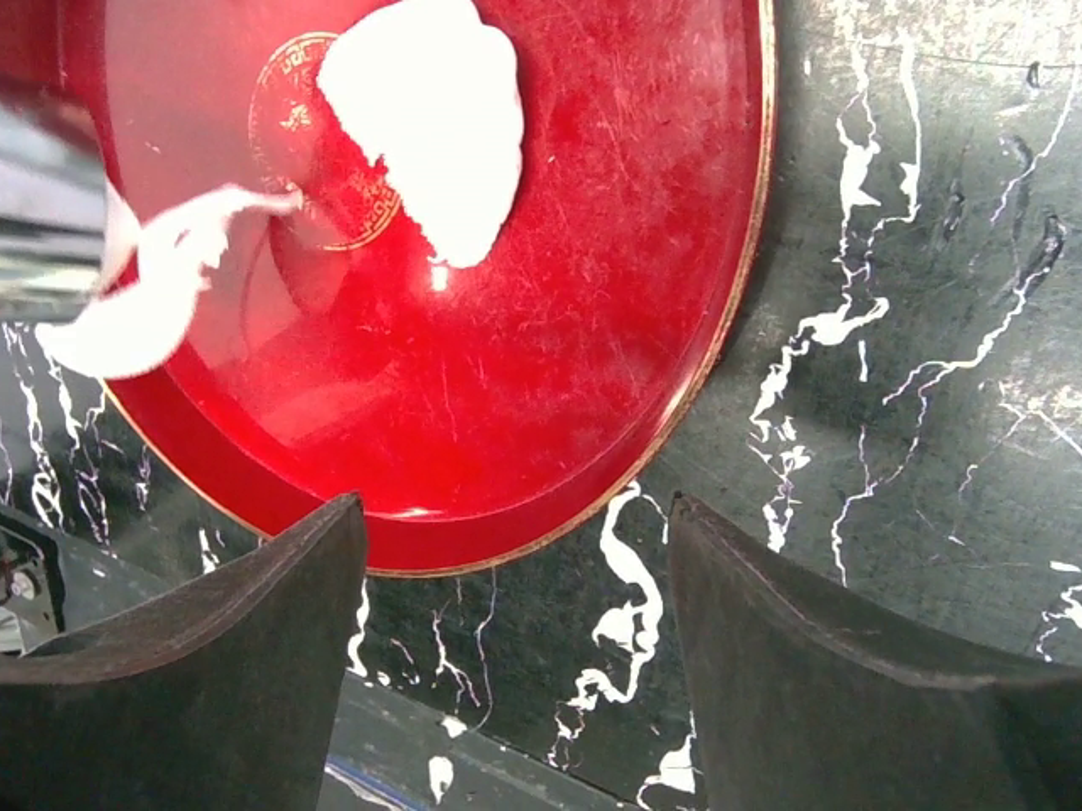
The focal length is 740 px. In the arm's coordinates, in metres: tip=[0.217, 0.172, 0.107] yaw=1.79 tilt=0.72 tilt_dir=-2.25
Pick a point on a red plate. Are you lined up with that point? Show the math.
Red plate: pixel (475, 392)
Where the gripper would land, going straight down: (637, 385)
Gap right in the image ~ -0.058 m
Gap up in the image ~ -0.011 m
Image right, in the arm's axes = (cos(yaw), sin(yaw)) = (cos(1.79), sin(1.79)) = (-0.217, 0.976)
Image up, in the arm's axes = (-sin(yaw), cos(yaw)) = (-0.976, -0.217)
Move = gap right * image right + gap up * image up = -0.058 * (-0.217, 0.976) + (-0.011) * (-0.976, -0.217) = (0.023, -0.054) m
Goal = tip + move = (0.217, 0.172) + (0.023, -0.054) = (0.240, 0.118) m
Length of the move = sqrt(0.023**2 + (-0.054)**2) = 0.059 m
Lined up (within 0.02 m)? 0.059 >= 0.02, so no
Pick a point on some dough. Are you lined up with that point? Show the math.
Dough: pixel (420, 66)
Where the gripper would land, going straight down: (637, 385)
Gap right in the image ~ -0.071 m
Gap up in the image ~ 0.093 m
Image right, in the arm's axes = (cos(yaw), sin(yaw)) = (cos(1.79), sin(1.79)) = (-0.217, 0.976)
Image up, in the arm's axes = (-sin(yaw), cos(yaw)) = (-0.976, -0.217)
Move = gap right * image right + gap up * image up = -0.071 * (-0.217, 0.976) + 0.093 * (-0.976, -0.217) = (-0.075, -0.089) m
Goal = tip + move = (0.217, 0.172) + (-0.075, -0.089) = (0.142, 0.083) m
Length of the move = sqrt((-0.075)**2 + (-0.089)**2) = 0.116 m
Lined up (within 0.02 m)? 0.116 >= 0.02, so no
